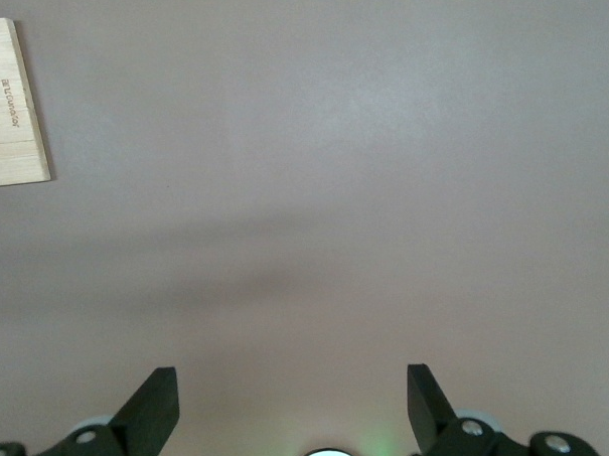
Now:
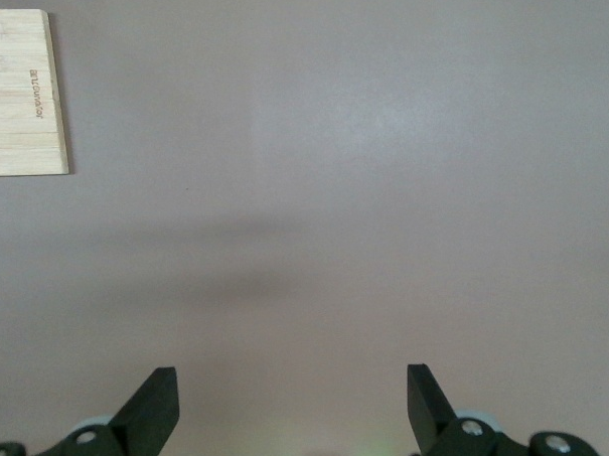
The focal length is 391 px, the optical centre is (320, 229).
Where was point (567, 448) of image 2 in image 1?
on the gripper
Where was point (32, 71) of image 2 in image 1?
[4, 81]
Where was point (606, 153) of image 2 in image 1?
[591, 118]
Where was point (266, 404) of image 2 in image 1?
[264, 394]
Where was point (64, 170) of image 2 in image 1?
[46, 177]
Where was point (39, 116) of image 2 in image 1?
[16, 125]
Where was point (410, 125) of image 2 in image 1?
[385, 104]
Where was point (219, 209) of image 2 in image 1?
[202, 205]
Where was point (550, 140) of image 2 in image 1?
[531, 109]
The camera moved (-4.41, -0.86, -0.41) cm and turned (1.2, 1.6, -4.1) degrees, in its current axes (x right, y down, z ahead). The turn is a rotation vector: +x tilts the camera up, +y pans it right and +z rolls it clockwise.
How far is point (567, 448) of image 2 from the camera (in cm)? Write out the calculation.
In image 1: it moves with the camera, so can't triangulate
Depth ≈ 9.3 cm
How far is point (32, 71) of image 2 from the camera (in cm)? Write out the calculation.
In image 1: (4, 81)
Lens distortion: small
Without the rotation = (4, 81) rotated by (-1.2, -1.6, 4.1) degrees = (0, 64)
Disparity in x = 0 - 32 = -32 px
Pixels from centre = 0 - 320 = -320 px
Depth = (focal length × move right - pixels from centre × move ahead) / disparity = (391 × (-4.41) - (-320) × (-0.41)) / (-32) = (-1724.31 - 131.2) / (-32) = -1855.51 / (-32) = 58.0 cm
